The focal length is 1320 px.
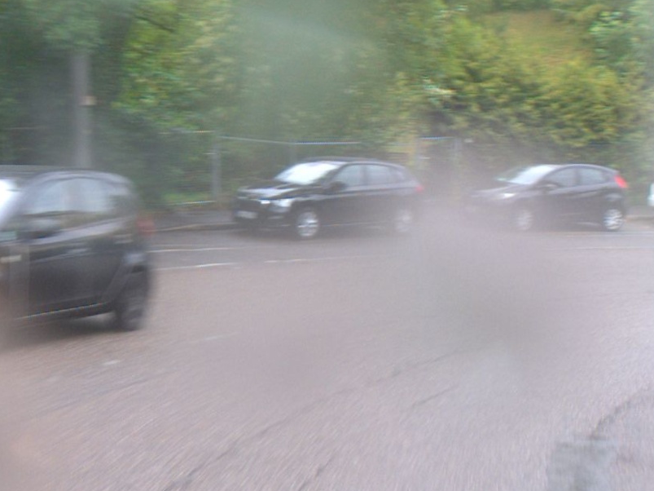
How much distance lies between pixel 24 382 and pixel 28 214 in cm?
217

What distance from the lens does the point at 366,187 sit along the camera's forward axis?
2618cm

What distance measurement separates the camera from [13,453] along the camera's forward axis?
7149 mm

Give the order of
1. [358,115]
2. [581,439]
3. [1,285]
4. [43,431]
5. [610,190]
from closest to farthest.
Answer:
[43,431], [581,439], [1,285], [610,190], [358,115]

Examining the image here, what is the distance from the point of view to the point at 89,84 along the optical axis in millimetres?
25688

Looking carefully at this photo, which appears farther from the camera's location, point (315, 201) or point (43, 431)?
point (315, 201)

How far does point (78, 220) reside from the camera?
38.3 feet

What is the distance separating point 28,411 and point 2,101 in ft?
60.6

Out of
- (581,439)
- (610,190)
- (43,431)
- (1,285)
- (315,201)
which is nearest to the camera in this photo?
(43,431)

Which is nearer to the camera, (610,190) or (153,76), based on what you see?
(610,190)

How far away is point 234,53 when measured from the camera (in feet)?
108

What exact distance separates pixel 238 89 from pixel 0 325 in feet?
72.7

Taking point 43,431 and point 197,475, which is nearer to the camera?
point 197,475

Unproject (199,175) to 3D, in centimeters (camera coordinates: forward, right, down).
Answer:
(3095, -300, -157)

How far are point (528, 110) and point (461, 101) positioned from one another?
6.08 ft

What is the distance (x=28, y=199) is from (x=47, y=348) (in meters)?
1.29

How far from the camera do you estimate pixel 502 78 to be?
112 feet

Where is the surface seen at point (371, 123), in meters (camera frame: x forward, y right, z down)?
(31.80, 1.05, -2.78)

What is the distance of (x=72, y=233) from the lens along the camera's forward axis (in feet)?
38.9

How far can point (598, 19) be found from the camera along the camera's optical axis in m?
40.8

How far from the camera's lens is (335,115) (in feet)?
109

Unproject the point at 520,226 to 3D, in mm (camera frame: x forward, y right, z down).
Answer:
(29222, 4161, -410)

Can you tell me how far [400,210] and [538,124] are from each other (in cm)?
926
